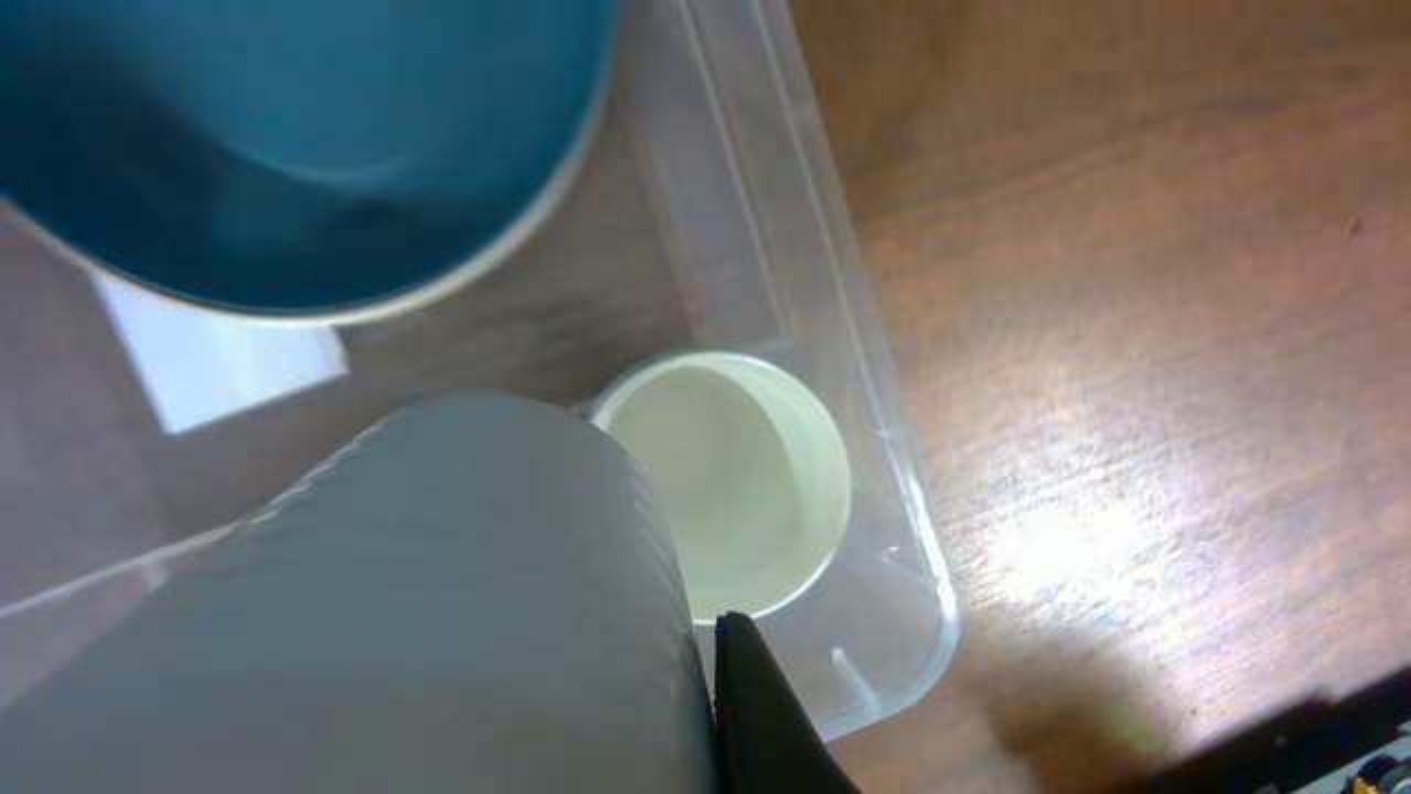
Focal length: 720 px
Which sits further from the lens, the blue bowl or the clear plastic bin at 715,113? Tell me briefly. Looks like the clear plastic bin.
